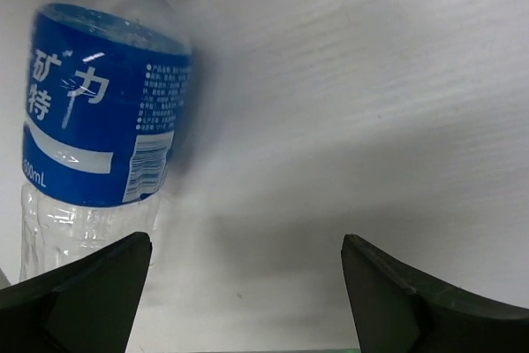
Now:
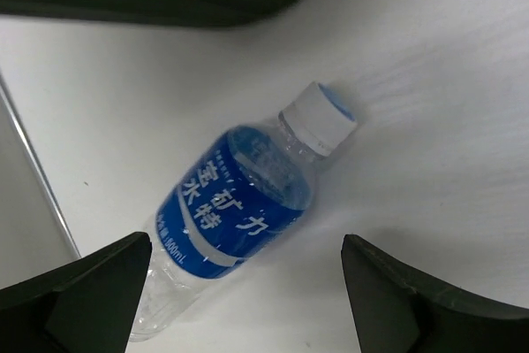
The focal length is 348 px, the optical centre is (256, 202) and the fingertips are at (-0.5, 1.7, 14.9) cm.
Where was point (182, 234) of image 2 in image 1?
[34, 149]
